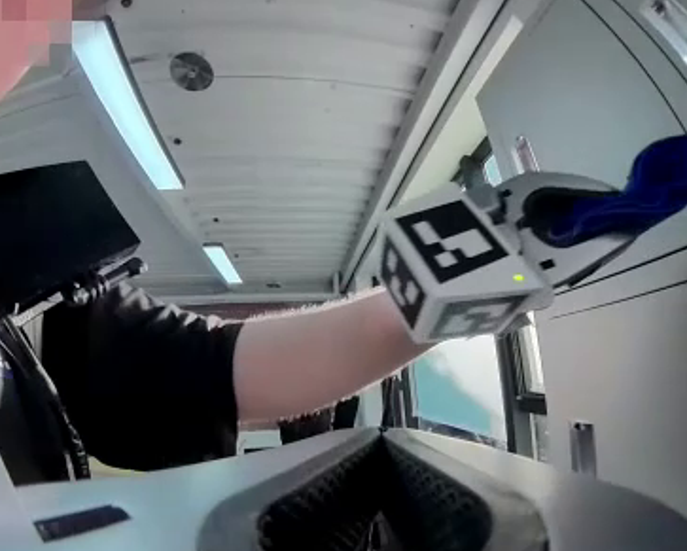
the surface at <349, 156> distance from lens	7.0 feet.
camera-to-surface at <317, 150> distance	6.8 feet.
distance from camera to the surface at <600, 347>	0.8 feet.
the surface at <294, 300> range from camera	13.2 feet.
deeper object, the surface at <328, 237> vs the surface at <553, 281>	The surface at <328, 237>.
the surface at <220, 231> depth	10.1 feet.
